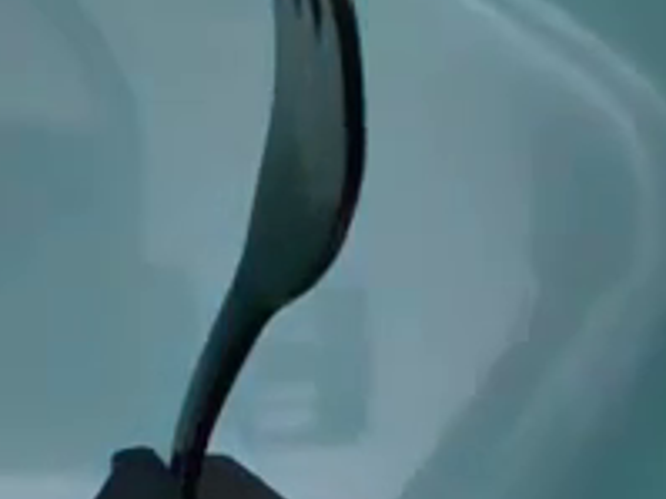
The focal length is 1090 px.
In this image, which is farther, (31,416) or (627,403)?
(627,403)

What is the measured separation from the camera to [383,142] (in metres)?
0.168

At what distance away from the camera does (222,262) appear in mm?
160

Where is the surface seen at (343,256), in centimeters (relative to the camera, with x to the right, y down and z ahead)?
(0.1, 0.1, 16.7)

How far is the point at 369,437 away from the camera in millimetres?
170

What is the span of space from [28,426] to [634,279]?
0.095m

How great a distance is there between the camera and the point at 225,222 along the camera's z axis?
0.160m

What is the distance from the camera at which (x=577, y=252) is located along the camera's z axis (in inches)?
6.96

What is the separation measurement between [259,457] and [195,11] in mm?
67

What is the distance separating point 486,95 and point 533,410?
4.8 cm

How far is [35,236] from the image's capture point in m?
0.154

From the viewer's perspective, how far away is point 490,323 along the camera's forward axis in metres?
0.174

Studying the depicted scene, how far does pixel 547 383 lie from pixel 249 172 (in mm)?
57

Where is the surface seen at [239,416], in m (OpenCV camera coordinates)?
(-0.014, 0.025, 0.164)

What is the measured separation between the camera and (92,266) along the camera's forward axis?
0.156m

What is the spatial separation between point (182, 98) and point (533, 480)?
80 millimetres

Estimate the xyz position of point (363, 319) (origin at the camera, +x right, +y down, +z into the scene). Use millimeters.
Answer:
(4, 11, 168)

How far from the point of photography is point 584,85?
17.6cm

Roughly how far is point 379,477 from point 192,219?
49 millimetres
